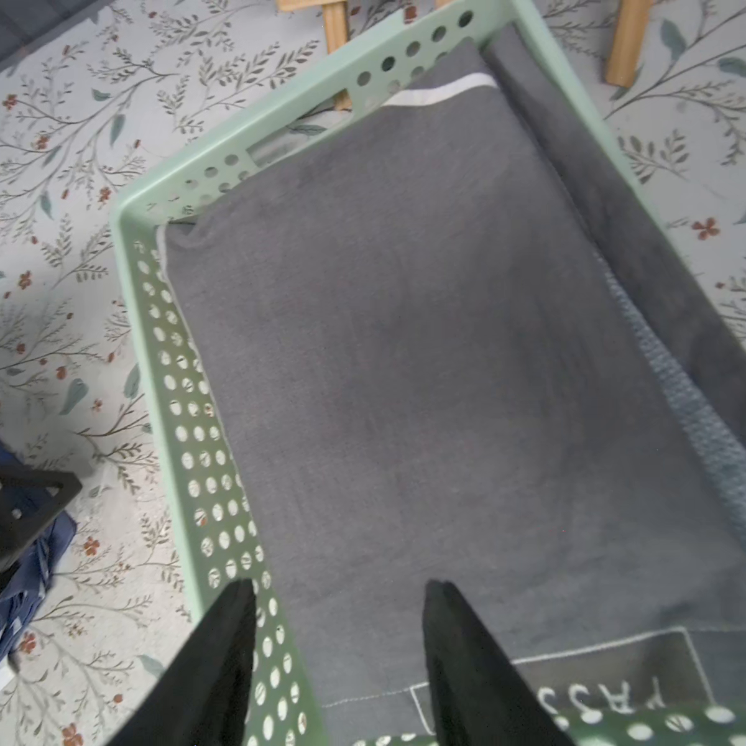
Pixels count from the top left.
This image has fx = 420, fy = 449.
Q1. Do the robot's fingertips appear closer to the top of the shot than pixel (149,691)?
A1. Yes.

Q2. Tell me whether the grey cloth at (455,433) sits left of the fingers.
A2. No.

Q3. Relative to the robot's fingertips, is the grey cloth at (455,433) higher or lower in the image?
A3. Higher.

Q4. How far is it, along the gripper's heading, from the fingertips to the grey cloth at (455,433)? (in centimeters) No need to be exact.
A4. 10

